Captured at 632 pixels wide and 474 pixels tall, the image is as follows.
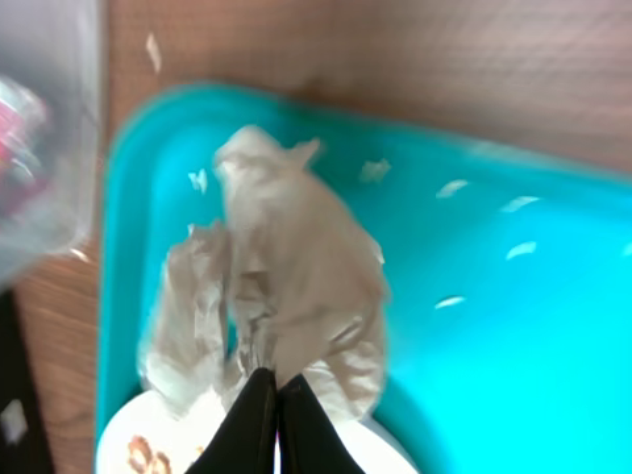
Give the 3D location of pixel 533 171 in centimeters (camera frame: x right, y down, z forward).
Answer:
(7.6, -2.3, 15.6)

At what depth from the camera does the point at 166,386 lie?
0.386 feet

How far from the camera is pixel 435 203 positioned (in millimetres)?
166

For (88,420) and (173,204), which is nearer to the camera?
(173,204)

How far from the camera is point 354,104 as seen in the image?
0.161m

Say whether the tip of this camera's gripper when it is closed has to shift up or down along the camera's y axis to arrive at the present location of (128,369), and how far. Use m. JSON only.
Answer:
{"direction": "down", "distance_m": 0.037}

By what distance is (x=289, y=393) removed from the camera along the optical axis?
7.9cm

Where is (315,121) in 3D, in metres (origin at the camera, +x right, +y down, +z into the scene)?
(-0.001, -0.041, 0.154)

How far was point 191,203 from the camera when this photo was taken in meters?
0.183

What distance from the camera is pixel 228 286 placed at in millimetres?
116

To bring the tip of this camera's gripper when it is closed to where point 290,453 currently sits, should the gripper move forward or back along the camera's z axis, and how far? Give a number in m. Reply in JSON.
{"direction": "back", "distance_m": 0.035}

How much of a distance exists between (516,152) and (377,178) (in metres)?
0.049

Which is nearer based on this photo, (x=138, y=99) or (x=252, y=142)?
(x=252, y=142)

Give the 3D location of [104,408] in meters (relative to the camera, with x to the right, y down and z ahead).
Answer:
(-0.116, 0.094, 0.223)

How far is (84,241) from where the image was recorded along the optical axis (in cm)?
20.1

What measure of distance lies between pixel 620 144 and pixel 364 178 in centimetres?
8.6

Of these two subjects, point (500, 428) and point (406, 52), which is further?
point (500, 428)

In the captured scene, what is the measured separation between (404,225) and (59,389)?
0.222 metres

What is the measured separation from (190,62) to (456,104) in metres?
0.102

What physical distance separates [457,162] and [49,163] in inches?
6.94

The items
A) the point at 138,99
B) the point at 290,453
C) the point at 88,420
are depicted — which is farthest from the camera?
the point at 88,420

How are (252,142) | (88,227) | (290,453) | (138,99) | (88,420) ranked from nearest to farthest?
(290,453) < (252,142) < (138,99) < (88,227) < (88,420)

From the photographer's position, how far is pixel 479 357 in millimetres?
184

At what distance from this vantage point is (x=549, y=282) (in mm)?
169

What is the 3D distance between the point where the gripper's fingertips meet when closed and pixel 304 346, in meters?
0.017

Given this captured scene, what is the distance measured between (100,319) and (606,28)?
231 mm

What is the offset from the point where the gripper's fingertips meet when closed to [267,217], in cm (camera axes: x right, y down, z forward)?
(-0.4, -3.9, 2.6)
